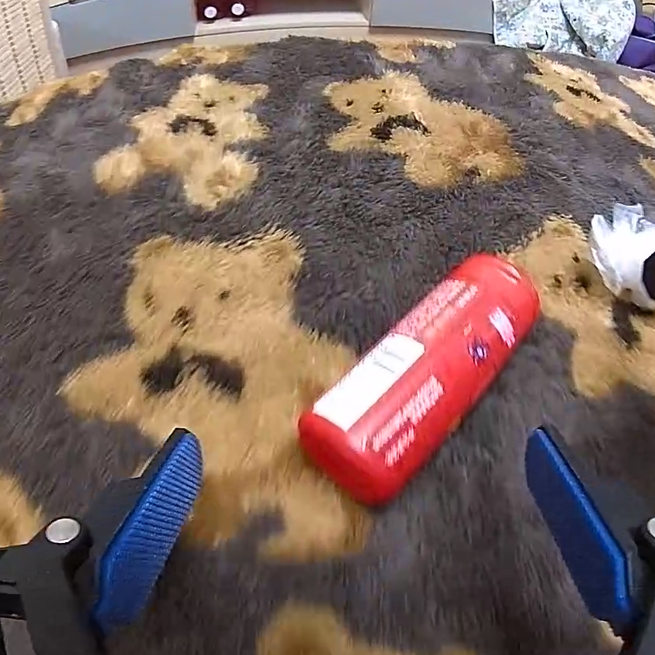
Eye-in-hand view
Is the width of the red bottle too great for fingers that open to 8 centimetres? -> no
In the photo, is the red bottle further right or further left than the bag located at (630, 244)? -> left
For the bag located at (630, 244) to reach the red bottle, which vertical direction in the image does it need to move? -> down
